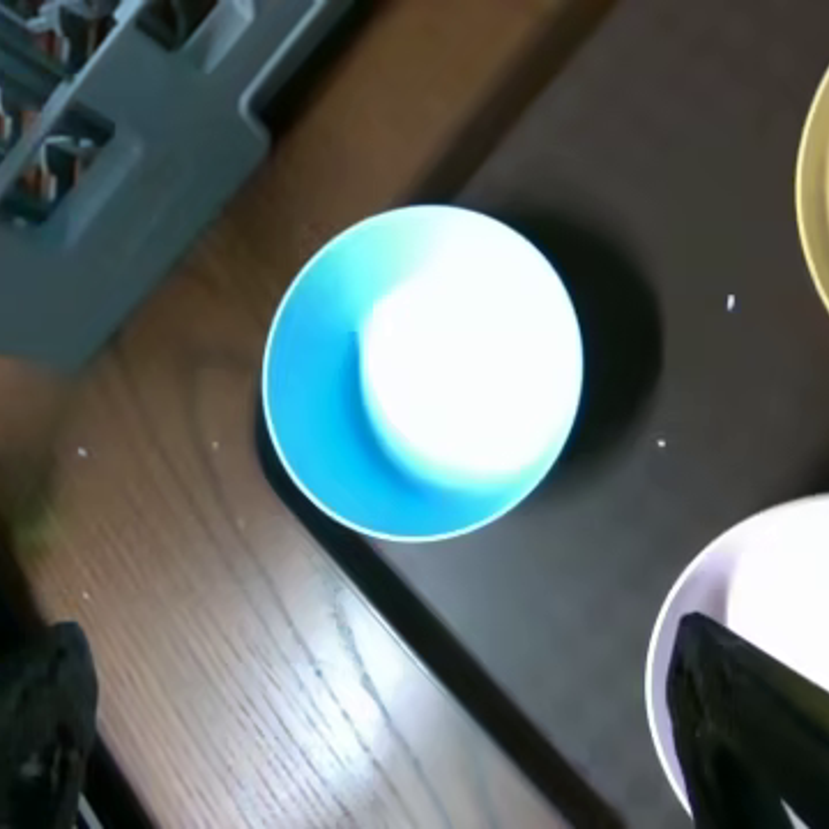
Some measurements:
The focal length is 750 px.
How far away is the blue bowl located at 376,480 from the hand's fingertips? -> 20 centimeters
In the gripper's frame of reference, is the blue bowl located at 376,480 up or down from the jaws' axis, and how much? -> 8 centimeters down
